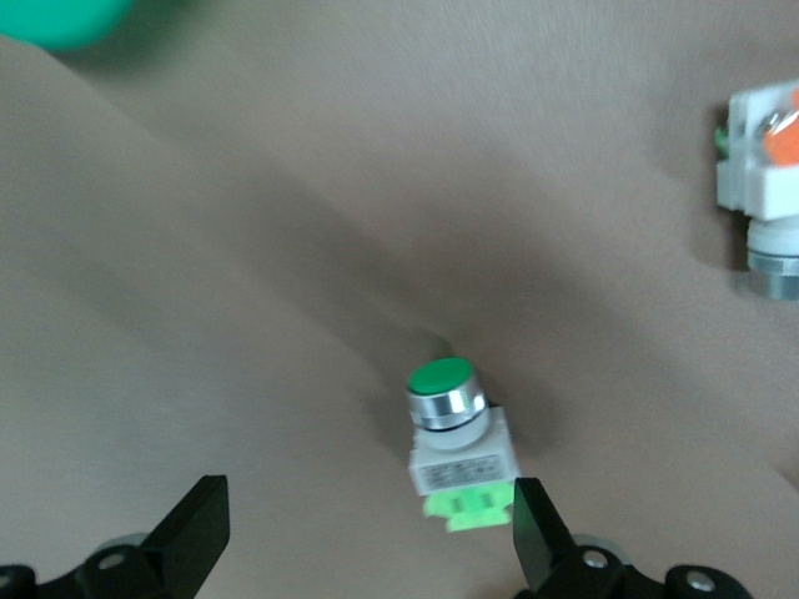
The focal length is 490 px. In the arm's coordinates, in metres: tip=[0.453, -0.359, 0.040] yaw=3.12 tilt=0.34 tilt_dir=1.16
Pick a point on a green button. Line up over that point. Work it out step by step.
Green button: pixel (452, 442)
Going straight down, the gripper lands at: (393, 406)
Offset right in the picture ≈ 0.026 m
Offset up in the picture ≈ 0.002 m
Picture right, in the arm's axes = (cos(yaw), sin(yaw)) = (cos(3.12), sin(3.12)) = (-1.000, 0.022)
Picture up, in the arm's axes = (-sin(yaw), cos(yaw)) = (-0.022, -1.000)
Move = offset right · picture right + offset up · picture up = 0.026 · (-1.000, 0.022) + 0.002 · (-0.022, -1.000) = (-0.026, -0.001) m
New position = tip + move = (0.453, -0.359) + (-0.026, -0.001) = (0.427, -0.360) m
Distance to move = √((-0.026)² + (-0.001)²) = 0.026 m
Lined up already (within 0.02 m)? 0.026 ≥ 0.02, so no
